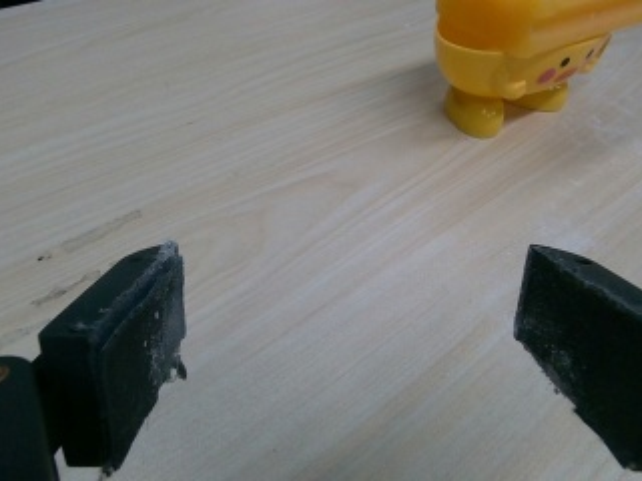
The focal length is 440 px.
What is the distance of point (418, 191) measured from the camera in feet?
0.798

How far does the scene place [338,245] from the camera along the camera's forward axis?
0.216m

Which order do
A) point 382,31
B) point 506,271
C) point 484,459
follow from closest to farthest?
1. point 484,459
2. point 506,271
3. point 382,31

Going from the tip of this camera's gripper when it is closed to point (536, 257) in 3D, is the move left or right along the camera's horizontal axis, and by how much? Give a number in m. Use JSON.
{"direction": "right", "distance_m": 0.037}

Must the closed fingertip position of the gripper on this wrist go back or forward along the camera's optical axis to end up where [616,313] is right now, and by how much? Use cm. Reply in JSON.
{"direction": "back", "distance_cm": 4.3}

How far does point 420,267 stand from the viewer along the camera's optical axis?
20.9 centimetres

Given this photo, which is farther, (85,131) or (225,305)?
(85,131)

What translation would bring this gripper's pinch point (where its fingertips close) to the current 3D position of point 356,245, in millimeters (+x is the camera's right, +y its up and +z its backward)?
(10, 5, -103)

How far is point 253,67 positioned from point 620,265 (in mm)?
268

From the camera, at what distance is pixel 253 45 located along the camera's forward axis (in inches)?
13.67

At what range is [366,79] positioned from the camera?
1.047 feet

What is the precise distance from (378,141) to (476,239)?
0.295ft

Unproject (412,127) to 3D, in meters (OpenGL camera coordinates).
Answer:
(0.059, 0.073, -0.282)

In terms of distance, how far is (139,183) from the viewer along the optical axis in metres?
0.240

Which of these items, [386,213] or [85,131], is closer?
[386,213]

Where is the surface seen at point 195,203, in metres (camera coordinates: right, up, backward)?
(-0.067, 0.020, -0.231)

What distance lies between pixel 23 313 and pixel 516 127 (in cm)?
29.5

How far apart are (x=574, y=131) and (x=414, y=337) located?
19.7cm

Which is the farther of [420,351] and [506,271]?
[506,271]

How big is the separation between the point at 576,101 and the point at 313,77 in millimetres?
188

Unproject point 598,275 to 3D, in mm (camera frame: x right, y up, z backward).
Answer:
(51, -6, -80)

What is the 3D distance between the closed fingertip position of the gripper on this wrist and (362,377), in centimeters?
7.6

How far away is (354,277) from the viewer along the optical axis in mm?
204

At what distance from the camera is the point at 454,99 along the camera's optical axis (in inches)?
10.89

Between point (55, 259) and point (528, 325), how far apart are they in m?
0.204

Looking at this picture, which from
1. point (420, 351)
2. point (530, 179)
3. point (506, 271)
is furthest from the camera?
point (530, 179)

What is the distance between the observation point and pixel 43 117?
276mm
